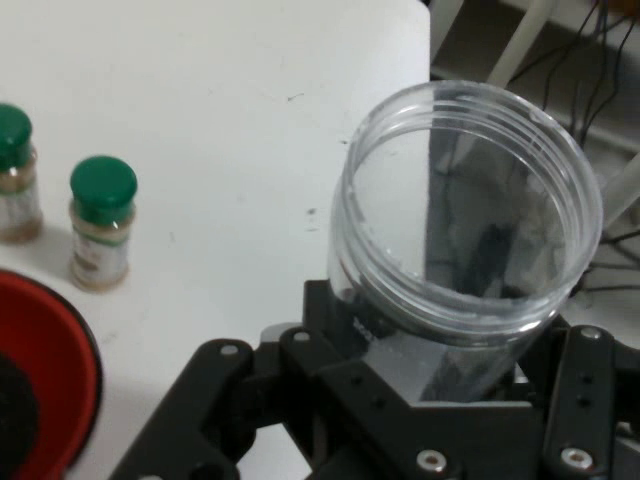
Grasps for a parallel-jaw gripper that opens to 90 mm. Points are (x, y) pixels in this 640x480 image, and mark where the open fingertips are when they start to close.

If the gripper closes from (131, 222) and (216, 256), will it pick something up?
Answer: No

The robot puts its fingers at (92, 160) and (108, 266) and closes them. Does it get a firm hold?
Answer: Yes

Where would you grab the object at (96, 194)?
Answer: [[50, 208], [152, 212]]

